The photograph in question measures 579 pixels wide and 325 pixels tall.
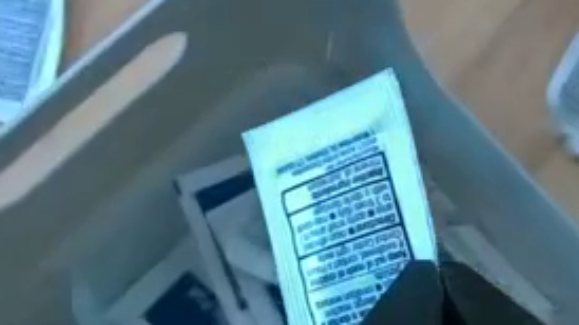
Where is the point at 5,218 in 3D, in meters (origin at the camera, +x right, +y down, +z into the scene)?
(-0.066, 0.013, 0.170)

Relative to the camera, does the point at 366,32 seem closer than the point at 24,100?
Yes

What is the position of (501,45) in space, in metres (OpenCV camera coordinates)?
(0.072, -0.040, 0.226)

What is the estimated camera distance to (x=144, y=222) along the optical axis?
0.209 m

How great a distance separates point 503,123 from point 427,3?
48 mm

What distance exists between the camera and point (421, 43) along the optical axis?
0.741 feet

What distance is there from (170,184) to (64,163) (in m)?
0.041

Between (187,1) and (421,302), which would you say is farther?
(187,1)

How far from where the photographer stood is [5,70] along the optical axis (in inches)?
8.75

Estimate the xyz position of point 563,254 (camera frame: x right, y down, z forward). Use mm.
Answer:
(81, 27, 192)

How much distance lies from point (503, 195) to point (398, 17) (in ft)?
0.227

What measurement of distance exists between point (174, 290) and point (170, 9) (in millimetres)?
95

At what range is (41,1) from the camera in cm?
22.4

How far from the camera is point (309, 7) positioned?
0.174m

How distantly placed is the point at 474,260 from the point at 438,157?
3.9 cm

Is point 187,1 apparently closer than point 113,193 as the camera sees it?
Yes

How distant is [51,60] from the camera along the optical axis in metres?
0.223

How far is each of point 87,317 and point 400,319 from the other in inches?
5.89

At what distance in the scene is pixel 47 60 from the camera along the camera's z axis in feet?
0.731

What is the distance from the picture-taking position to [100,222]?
8.03 inches

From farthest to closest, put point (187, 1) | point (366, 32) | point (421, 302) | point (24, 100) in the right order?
point (24, 100) → point (366, 32) → point (187, 1) → point (421, 302)

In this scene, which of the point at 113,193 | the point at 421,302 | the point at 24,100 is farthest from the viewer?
the point at 24,100

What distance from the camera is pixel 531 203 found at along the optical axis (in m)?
0.187
